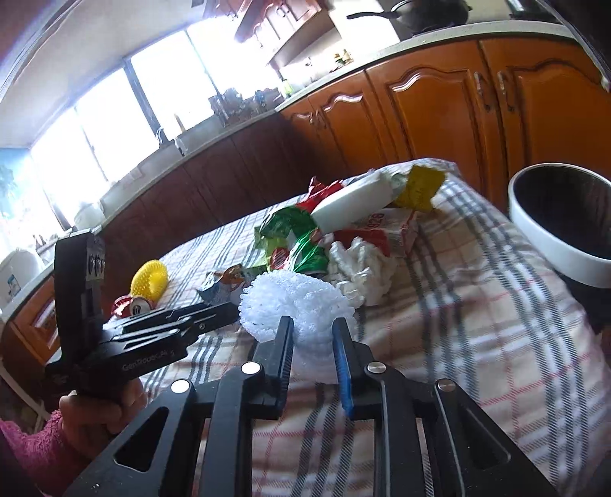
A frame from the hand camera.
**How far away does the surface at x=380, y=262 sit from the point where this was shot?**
Roughly 18.5 centimeters.

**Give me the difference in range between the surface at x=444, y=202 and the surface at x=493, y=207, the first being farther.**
Roughly 5.0 centimeters.

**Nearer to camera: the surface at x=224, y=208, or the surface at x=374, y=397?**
The surface at x=374, y=397.

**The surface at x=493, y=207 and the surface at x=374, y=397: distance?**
Roughly 24.0 centimeters.

